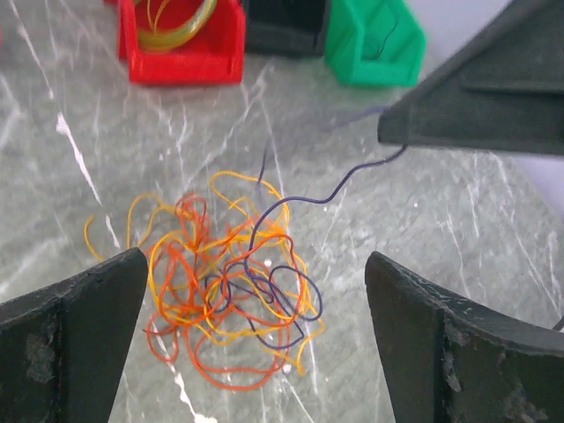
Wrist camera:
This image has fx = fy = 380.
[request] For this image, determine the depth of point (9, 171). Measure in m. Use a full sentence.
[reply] The range from the camera to point (9, 171) is 0.30 m.
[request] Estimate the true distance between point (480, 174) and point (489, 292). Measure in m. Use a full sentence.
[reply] Going straight from point (480, 174) to point (489, 292) covers 0.19 m.
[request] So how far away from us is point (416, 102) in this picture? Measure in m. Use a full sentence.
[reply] From the lens, point (416, 102) is about 0.15 m away.
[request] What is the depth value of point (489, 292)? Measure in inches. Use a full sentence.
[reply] The estimated depth of point (489, 292) from the camera is 18 in.
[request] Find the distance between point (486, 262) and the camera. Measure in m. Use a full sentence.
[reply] From where the picture was taken, point (486, 262) is about 0.48 m away.
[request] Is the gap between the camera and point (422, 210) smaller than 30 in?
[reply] yes
